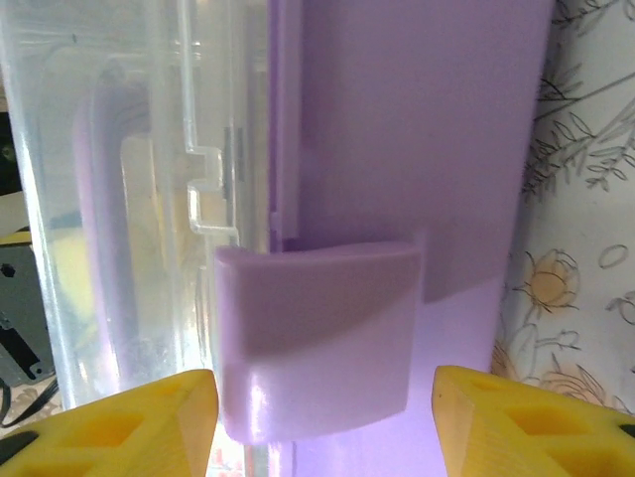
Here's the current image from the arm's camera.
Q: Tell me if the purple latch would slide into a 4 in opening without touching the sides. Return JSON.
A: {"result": true}
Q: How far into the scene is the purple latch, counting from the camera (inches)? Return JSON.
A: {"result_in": 3.4}
